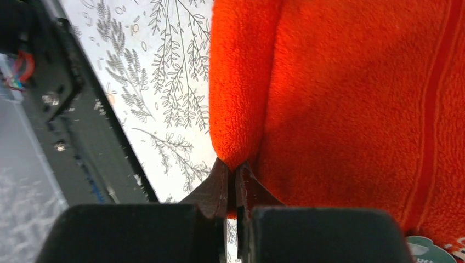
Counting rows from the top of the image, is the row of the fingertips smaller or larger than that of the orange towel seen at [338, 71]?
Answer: The row number is larger for the fingertips.
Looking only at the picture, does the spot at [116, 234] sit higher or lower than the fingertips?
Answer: In the picture, the spot at [116, 234] appears lower than the fingertips.
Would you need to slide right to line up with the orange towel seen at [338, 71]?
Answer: yes
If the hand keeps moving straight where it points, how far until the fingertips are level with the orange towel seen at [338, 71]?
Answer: Moving straight along its axis, the tool tip reaches the level of the orange towel seen at [338, 71] after 1.7 cm.
